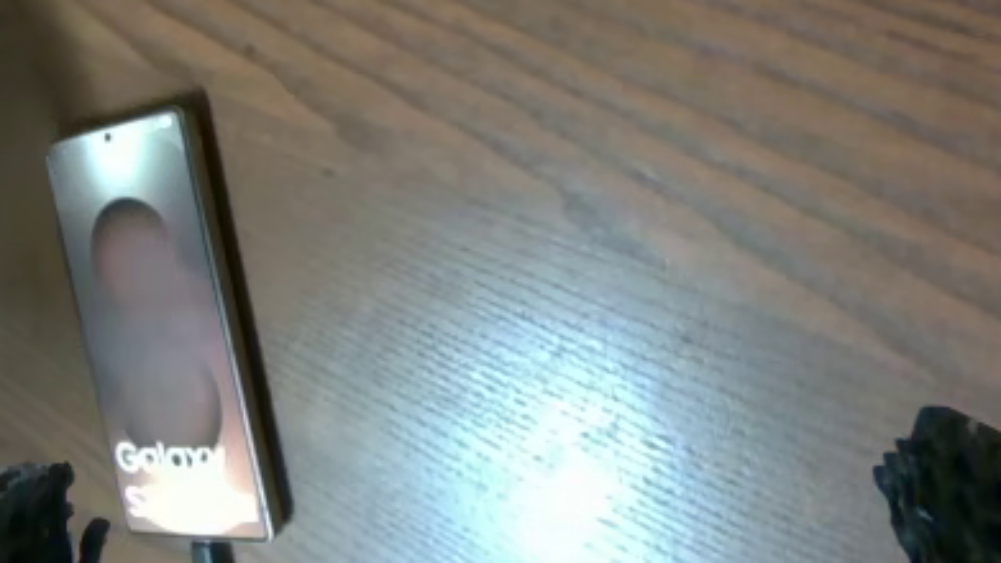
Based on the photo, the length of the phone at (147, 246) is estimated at 16.0 centimeters.
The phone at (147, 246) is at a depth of 30.6 centimeters.
